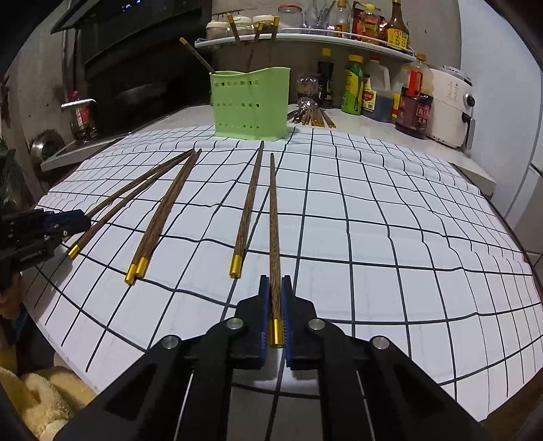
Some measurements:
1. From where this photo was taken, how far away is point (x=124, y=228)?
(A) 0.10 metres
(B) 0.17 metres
(B) 0.17 metres
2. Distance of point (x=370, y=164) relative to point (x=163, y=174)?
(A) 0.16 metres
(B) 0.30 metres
(B) 0.30 metres
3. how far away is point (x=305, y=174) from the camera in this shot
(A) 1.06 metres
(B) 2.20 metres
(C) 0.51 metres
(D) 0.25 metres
(D) 0.25 metres
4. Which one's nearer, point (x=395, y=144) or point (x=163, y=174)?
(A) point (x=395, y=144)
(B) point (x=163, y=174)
(B) point (x=163, y=174)
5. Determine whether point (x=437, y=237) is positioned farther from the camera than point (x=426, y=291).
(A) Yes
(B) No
(A) Yes
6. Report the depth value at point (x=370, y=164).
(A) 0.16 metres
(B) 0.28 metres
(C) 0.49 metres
(B) 0.28 metres
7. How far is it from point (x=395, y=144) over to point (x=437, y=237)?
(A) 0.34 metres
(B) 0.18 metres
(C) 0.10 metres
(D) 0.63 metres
(A) 0.34 metres
